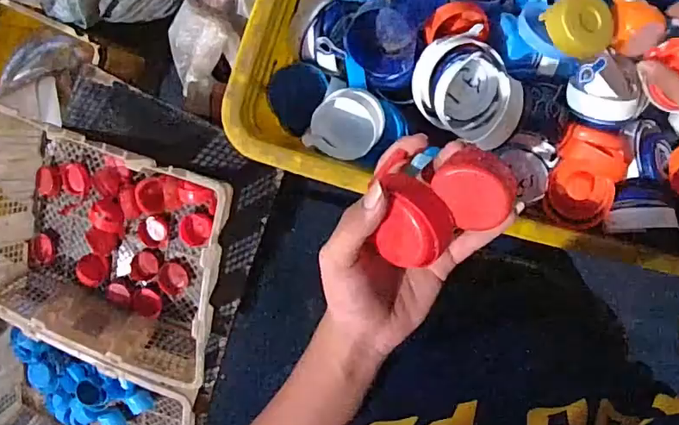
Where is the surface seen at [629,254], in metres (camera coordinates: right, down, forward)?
(0.251, 0.044, 0.416)

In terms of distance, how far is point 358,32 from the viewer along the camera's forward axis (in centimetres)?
44.9

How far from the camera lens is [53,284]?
97.4 centimetres

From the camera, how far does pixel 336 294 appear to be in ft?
1.208

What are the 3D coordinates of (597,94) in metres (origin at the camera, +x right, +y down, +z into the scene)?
(0.203, -0.092, 0.377)

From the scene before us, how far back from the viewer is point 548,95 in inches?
16.57

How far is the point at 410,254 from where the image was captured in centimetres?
34.1

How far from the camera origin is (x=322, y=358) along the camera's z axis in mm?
390

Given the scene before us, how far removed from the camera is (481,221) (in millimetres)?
329

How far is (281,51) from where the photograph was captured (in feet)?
1.483

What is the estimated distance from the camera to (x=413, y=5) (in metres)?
0.433
